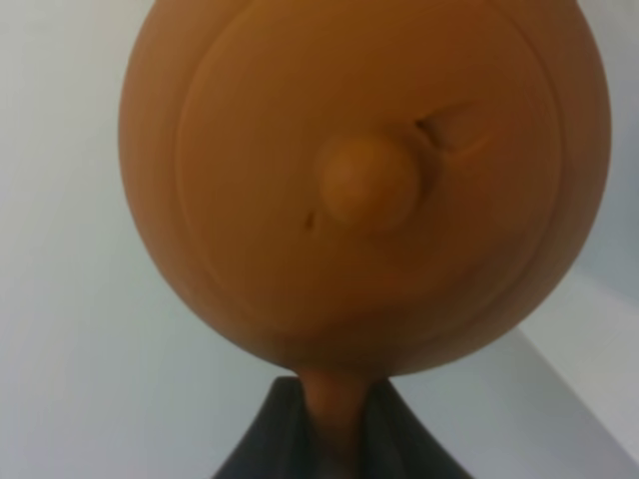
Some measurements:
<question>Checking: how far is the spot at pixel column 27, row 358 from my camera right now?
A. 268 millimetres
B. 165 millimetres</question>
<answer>A. 268 millimetres</answer>
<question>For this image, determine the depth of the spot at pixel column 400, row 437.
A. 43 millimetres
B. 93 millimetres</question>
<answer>B. 93 millimetres</answer>
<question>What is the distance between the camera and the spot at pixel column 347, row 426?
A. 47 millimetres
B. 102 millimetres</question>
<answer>B. 102 millimetres</answer>
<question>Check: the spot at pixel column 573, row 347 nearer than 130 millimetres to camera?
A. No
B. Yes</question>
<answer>A. No</answer>
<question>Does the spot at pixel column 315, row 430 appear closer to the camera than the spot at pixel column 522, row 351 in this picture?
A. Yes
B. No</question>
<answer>A. Yes</answer>
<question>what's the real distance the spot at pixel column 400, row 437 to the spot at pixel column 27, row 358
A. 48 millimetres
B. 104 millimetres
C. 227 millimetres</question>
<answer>C. 227 millimetres</answer>
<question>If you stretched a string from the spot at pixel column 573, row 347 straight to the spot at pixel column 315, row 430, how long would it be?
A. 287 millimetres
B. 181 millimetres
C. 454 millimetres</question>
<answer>B. 181 millimetres</answer>
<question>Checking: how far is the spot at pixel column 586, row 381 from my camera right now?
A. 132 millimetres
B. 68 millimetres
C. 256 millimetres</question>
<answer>C. 256 millimetres</answer>
